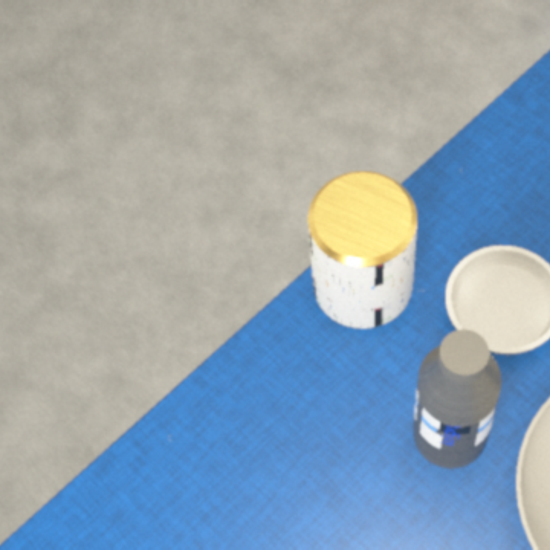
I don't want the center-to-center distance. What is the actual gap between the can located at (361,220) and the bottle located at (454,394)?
approximately 6.8 cm

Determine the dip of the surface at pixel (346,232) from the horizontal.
approximately 0°

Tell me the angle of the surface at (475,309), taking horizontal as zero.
approximately 0°

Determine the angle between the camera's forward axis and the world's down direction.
approximately 26°

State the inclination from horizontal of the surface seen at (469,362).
approximately 0°

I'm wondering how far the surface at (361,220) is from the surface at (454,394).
approximately 14.2 cm

